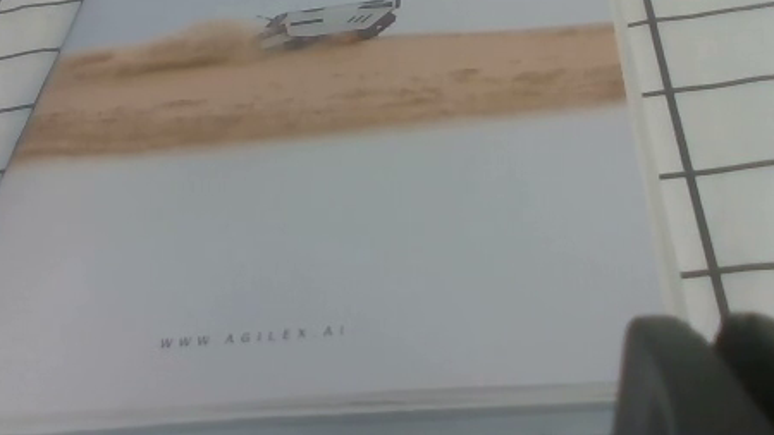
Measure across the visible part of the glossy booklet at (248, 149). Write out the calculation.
Physical span ≈ 21.9 cm
Edges: (10, 161), (632, 131)
Span in the image = √((632 - 10)² + (161 - 131)²) = 623 px
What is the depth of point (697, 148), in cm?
31.4
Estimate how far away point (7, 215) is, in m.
0.365
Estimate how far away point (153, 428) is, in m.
0.282
